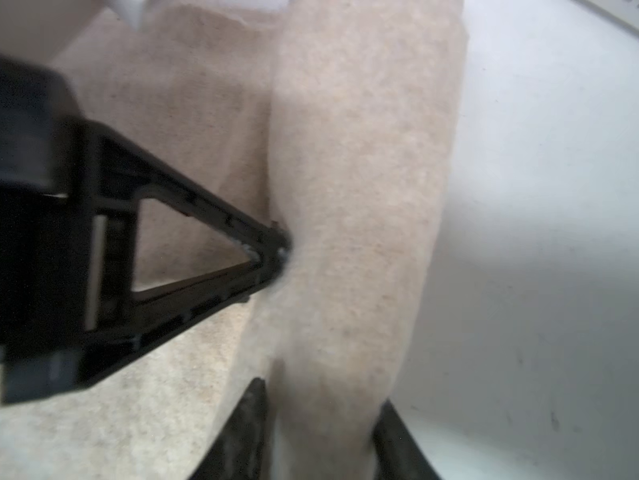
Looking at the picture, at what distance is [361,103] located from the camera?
4.34 inches

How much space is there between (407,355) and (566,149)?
0.156 meters

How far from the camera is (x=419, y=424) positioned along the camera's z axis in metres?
0.147

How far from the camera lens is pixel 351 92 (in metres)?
0.111

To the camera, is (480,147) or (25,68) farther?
(480,147)

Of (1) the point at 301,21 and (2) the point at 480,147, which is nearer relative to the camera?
(1) the point at 301,21

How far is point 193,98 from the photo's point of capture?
0.492ft

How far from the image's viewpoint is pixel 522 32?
0.194 meters

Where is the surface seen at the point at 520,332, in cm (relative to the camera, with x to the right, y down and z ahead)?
(11.1, 4.8, 15.6)

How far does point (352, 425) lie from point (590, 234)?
0.589 feet

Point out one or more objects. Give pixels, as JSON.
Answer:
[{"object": "roll", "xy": [359, 207]}]

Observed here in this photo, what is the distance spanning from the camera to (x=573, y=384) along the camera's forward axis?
151 mm

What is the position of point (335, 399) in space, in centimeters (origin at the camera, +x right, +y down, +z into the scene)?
(0.5, 4.7, 8.6)

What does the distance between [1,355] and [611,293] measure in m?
0.257

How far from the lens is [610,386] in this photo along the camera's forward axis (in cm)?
15.1

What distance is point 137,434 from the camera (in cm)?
12.9

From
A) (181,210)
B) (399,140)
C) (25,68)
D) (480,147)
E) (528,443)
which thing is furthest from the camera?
(480,147)

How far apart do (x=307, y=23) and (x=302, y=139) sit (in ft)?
0.176
